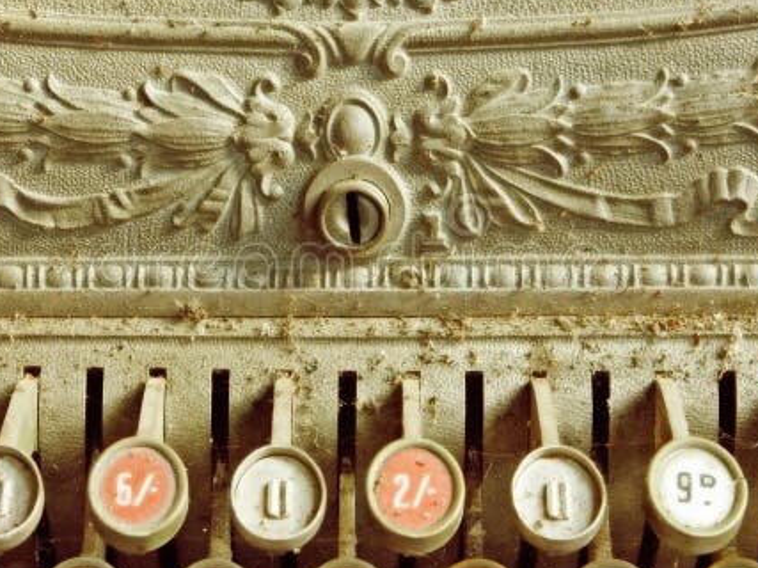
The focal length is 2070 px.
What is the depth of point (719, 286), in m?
0.503
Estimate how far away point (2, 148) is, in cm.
51.0
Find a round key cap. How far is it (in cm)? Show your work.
Location: (416, 496)
Edges: (407, 439), (423, 552)
Size in the image = sqrt((423 - 407)**2 + (552 - 439)**2) = 114 px
Physical size ~ 2.5 cm
Distance from the camera = focal length * physical size / size in the image = 2070 * 2.5 / 114 = 45.4 cm
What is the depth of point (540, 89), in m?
0.509
